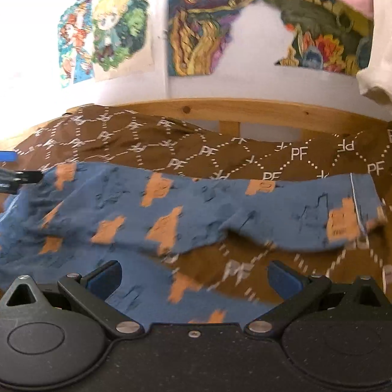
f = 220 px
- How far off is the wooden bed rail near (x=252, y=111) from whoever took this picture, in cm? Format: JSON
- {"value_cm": 46.4}
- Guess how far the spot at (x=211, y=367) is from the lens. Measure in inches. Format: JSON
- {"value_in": 1.5}
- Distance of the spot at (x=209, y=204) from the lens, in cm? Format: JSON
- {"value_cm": 32.9}
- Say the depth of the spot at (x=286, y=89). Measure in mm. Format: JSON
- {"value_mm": 463}
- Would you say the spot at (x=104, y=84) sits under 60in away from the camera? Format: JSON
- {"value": true}
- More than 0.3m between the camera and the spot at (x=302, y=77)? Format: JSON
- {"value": true}
